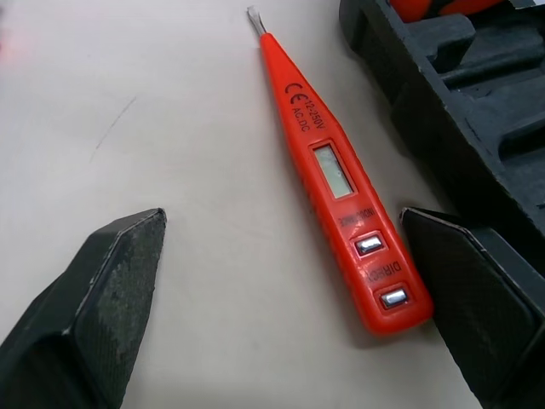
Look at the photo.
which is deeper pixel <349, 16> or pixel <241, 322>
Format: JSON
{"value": "pixel <349, 16>"}
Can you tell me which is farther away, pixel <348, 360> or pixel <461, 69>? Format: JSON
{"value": "pixel <461, 69>"}
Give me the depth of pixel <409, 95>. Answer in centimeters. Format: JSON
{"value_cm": 9.7}
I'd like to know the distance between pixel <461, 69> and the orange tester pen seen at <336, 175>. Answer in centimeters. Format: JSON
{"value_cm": 5.9}
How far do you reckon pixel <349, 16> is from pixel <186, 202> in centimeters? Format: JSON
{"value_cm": 8.3}
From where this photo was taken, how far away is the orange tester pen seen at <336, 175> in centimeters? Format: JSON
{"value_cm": 9.5}
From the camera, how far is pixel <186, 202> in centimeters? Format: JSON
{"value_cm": 10.8}
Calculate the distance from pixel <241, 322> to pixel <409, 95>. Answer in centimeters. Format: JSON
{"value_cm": 8.1}
